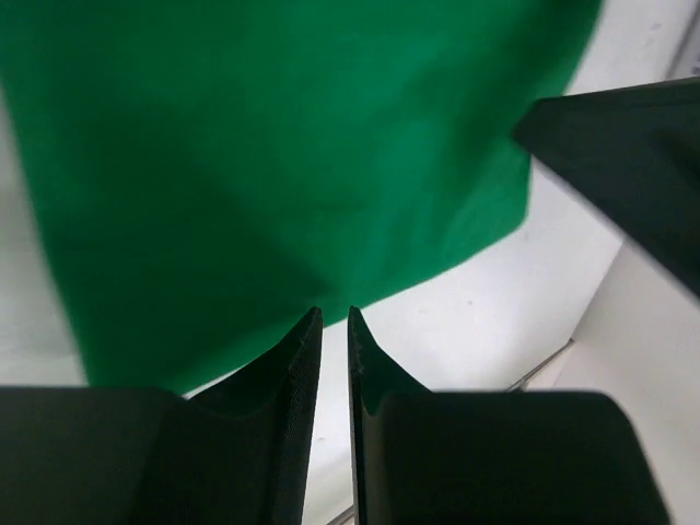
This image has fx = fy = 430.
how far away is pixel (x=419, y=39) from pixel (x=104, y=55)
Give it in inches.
3.9in

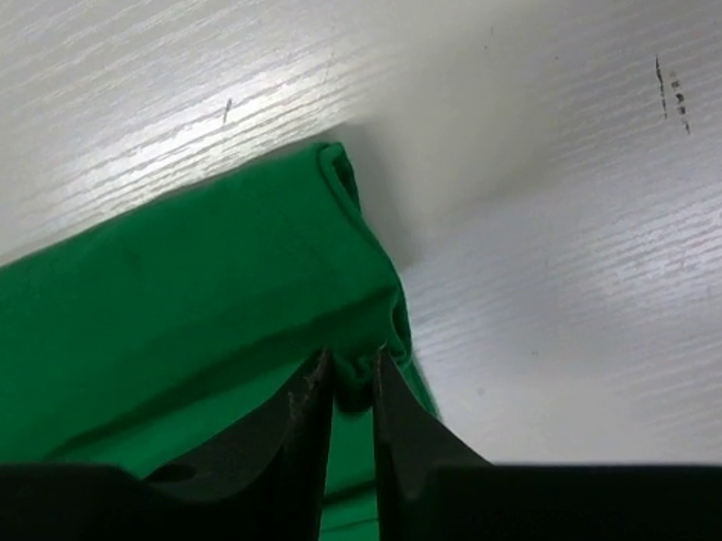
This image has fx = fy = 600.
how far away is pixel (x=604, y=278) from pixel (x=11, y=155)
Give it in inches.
7.3in

